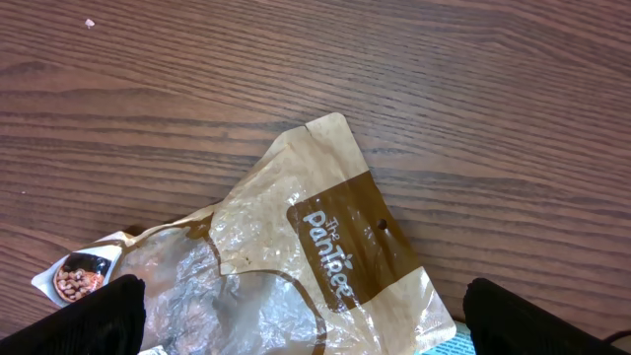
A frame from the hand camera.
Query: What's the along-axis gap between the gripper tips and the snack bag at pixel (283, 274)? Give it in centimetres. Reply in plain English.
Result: I'd say 8.1 centimetres.
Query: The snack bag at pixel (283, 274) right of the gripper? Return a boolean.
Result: false
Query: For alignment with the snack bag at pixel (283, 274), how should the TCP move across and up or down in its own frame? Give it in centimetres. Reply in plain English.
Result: It's 1.8 centimetres left and 6.5 centimetres down in the gripper's frame.
